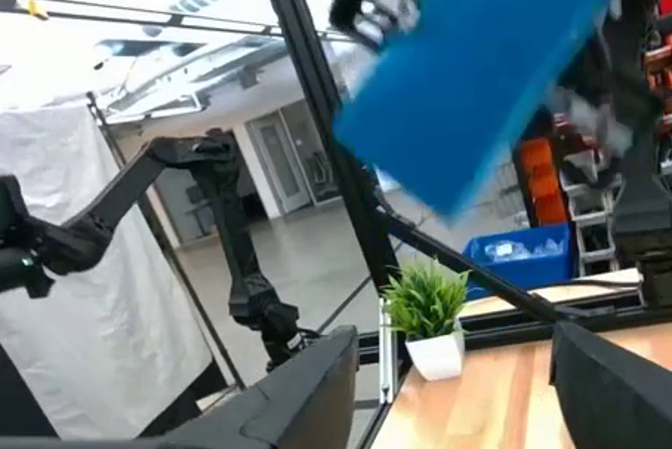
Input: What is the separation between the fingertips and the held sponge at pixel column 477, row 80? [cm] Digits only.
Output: 9.8
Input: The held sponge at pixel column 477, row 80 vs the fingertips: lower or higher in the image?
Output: higher
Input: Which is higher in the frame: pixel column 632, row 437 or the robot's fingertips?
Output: the robot's fingertips
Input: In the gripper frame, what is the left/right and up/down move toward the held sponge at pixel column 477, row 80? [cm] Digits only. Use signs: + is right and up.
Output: [1.4, 5.6]
